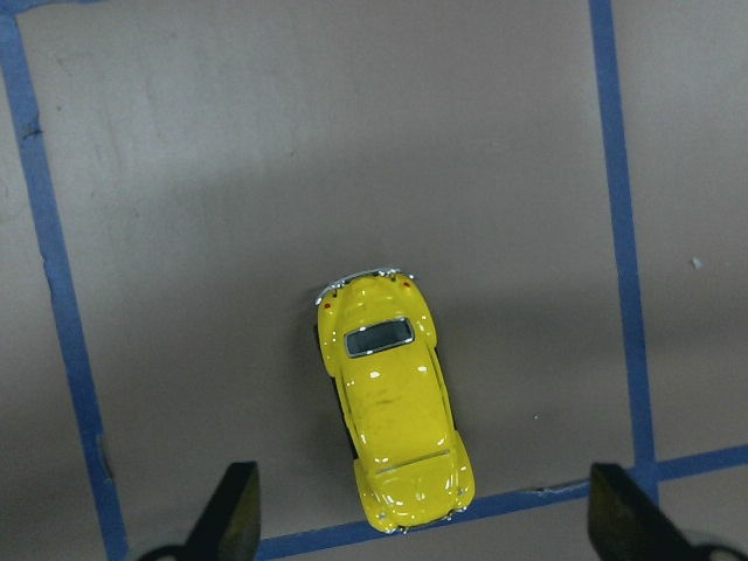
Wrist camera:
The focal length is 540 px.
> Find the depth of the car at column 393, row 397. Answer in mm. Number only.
201
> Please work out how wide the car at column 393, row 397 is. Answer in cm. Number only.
4.1
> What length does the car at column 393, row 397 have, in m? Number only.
0.100
